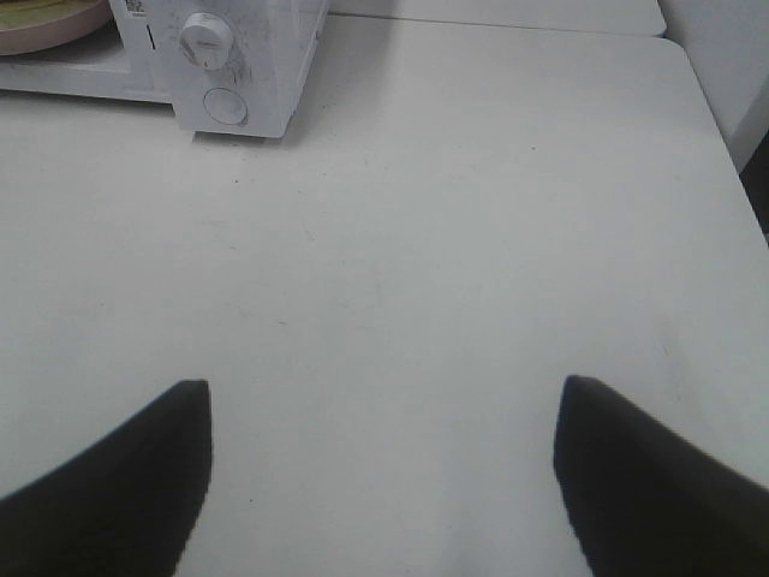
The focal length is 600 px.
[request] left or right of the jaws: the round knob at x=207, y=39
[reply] left
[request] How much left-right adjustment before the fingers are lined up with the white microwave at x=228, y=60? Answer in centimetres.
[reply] 11.2 centimetres left
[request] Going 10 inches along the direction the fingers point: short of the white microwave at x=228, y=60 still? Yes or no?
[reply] yes
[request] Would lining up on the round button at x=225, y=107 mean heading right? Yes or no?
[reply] no
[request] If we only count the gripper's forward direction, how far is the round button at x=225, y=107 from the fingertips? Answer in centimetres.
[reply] 41.8 centimetres
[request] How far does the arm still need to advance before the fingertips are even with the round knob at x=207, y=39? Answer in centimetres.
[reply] 36.8 centimetres
